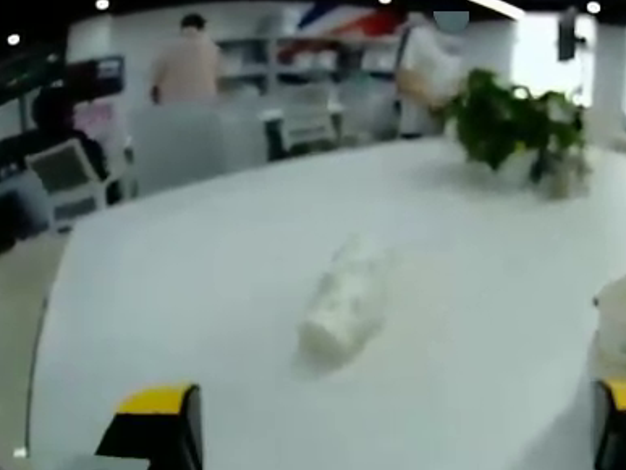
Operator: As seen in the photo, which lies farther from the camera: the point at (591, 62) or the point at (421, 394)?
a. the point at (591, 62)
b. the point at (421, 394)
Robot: a
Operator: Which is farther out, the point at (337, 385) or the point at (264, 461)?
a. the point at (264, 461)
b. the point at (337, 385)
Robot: b
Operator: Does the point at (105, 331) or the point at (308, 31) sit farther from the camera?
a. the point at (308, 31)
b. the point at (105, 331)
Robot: a
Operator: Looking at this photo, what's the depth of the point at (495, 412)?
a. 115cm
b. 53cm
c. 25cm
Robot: c
